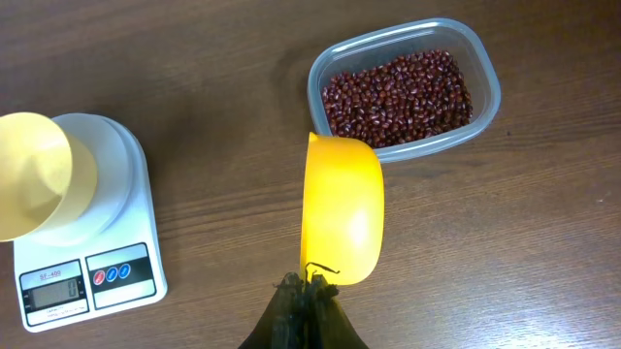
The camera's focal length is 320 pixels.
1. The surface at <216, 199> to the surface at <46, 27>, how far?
In the real scene, the surface at <216, 199> and the surface at <46, 27> are separated by 348 mm, point to point.
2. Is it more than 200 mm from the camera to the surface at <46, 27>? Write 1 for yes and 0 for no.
1
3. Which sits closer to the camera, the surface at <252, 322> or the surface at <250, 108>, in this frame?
For the surface at <252, 322> versus the surface at <250, 108>, closer to the camera is the surface at <252, 322>.
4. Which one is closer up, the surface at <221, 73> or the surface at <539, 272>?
From the camera's viewpoint, the closer of the surface at <221, 73> and the surface at <539, 272> is the surface at <539, 272>.
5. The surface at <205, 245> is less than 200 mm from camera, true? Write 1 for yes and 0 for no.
0
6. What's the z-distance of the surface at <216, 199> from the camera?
Along the camera's viewing axis, the surface at <216, 199> is 347 mm out.
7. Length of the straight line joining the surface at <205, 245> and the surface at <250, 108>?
The vector from the surface at <205, 245> to the surface at <250, 108> has a length of 163 mm.
